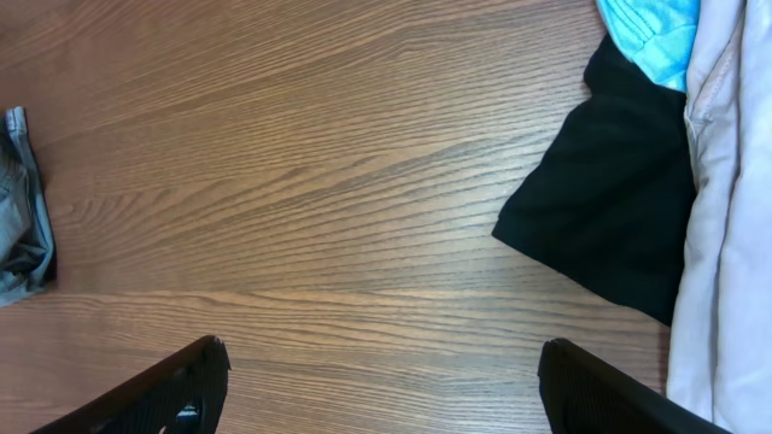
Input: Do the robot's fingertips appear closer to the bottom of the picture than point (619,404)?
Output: No.
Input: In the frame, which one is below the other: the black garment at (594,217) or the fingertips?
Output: The fingertips.
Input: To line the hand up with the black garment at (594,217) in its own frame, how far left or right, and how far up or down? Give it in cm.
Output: Right 14.5 cm, then down 4.2 cm.
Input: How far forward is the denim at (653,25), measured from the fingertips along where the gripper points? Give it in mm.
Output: Approx. 198 mm.
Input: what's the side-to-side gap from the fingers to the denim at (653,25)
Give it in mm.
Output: Right 167 mm.
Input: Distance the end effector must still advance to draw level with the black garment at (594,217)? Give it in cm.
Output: Approx. 17.3 cm.
